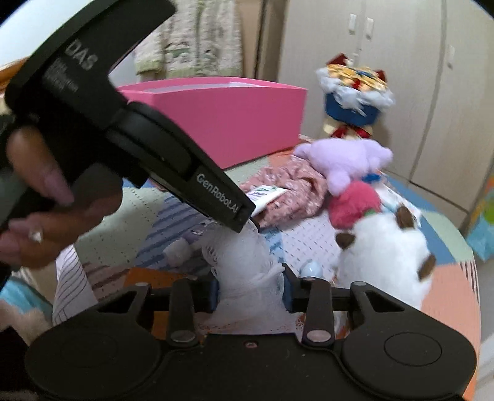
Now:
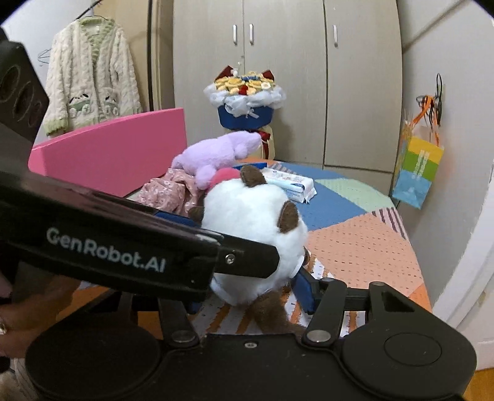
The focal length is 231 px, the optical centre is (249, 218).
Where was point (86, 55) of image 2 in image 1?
[191, 5]
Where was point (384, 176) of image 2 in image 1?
[459, 212]
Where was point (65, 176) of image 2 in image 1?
hidden
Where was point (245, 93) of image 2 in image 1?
[358, 88]
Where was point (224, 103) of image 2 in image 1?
[334, 91]
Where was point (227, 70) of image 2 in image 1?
[340, 57]
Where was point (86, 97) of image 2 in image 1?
[186, 46]
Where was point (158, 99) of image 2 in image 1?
[260, 65]
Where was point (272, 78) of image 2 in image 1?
[384, 79]
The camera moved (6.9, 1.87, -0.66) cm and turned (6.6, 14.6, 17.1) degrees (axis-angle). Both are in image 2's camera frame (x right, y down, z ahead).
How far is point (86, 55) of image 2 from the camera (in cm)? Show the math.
Same point in image 1: (191, 5)
Lens distortion: too large to triangulate
Estimated depth ≈ 67.6 cm
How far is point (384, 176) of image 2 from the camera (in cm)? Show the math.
Same point in image 1: (459, 212)
Lens distortion: too large to triangulate
Estimated depth ≈ 93.5 cm
